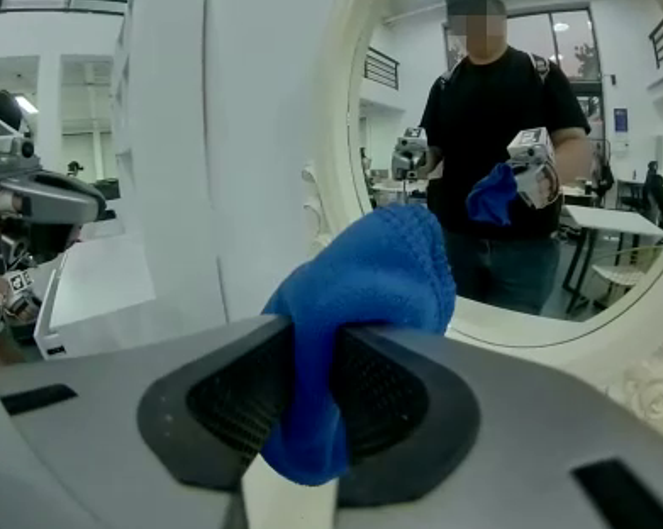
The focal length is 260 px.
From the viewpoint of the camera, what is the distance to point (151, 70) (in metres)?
0.530

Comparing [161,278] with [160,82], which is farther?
[161,278]

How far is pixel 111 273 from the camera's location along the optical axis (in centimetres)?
91.0

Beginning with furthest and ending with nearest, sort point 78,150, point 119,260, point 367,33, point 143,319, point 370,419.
point 78,150 → point 119,260 → point 143,319 → point 367,33 → point 370,419

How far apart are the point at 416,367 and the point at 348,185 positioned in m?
0.349

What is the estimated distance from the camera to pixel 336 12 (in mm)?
259

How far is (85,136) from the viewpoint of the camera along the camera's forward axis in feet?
8.657

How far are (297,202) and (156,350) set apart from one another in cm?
47.3

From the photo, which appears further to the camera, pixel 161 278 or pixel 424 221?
pixel 161 278

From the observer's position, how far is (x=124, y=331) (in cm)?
73.3

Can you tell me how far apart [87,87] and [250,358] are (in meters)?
4.766

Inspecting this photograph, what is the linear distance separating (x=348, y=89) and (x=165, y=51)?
2.351ft

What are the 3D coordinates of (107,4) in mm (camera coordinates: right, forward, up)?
(-2428, 1190, 2608)

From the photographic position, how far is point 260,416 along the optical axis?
0.095 m

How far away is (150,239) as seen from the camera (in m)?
0.722

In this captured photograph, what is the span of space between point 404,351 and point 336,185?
1.092 ft

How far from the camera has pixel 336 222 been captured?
1.337 feet

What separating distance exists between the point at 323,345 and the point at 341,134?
1.136 feet

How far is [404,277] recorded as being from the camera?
113mm

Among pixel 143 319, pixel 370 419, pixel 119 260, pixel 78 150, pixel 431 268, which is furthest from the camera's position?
pixel 78 150

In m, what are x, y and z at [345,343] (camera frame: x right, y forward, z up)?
(0.005, 0.104, -0.031)

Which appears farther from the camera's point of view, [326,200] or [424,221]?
[326,200]

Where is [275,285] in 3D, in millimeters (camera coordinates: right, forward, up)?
(-148, 689, -60)
